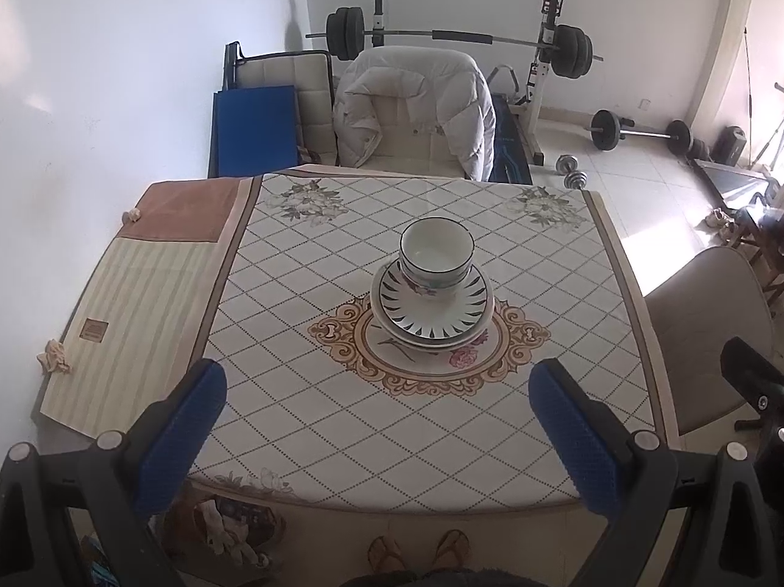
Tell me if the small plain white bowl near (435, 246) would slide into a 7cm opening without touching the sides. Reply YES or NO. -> NO
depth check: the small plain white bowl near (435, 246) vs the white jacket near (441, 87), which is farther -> the white jacket
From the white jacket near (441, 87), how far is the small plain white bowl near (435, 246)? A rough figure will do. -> 84cm
